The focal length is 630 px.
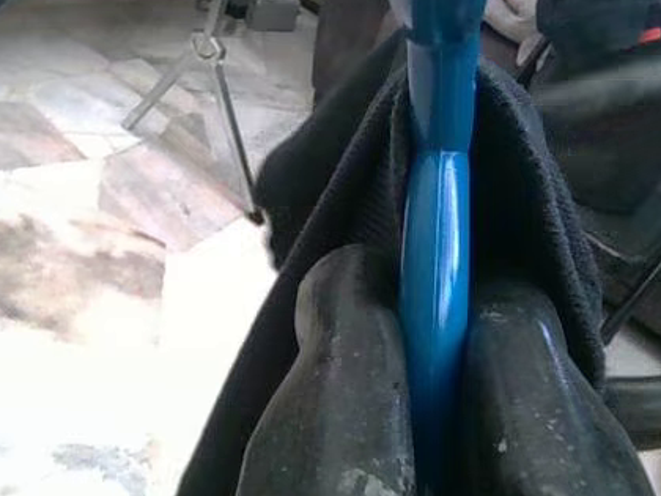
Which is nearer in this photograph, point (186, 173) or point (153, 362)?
point (153, 362)

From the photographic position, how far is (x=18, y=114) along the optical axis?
4.557 ft

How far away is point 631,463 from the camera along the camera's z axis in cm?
5.8

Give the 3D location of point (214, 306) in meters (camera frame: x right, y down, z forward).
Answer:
(-0.201, 0.102, 1.116)

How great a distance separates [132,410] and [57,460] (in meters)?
0.119

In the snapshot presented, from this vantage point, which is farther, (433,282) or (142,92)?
(142,92)

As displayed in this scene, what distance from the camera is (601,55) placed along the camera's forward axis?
2.837ft

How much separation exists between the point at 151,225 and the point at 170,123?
399mm

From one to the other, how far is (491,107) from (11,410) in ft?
3.043

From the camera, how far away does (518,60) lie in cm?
133.7

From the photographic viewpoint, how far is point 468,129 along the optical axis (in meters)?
0.080

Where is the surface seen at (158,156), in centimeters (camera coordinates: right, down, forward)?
(-37.7, -20.1, 141.5)

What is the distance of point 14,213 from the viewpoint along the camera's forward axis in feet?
3.779

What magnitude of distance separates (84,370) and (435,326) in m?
0.963

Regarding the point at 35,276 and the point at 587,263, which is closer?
the point at 587,263

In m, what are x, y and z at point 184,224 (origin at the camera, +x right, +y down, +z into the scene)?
(-0.285, -0.047, 1.261)

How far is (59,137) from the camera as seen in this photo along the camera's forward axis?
136.5 centimetres

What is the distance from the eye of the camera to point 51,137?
1358 millimetres

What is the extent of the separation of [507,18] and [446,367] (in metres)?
1.422

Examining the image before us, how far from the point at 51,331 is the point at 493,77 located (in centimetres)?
100.2

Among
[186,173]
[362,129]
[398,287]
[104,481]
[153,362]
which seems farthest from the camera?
[186,173]

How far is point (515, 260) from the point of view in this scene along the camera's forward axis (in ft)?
0.302

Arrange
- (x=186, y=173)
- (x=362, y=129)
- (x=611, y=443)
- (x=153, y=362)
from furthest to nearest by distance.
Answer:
(x=186, y=173), (x=153, y=362), (x=362, y=129), (x=611, y=443)
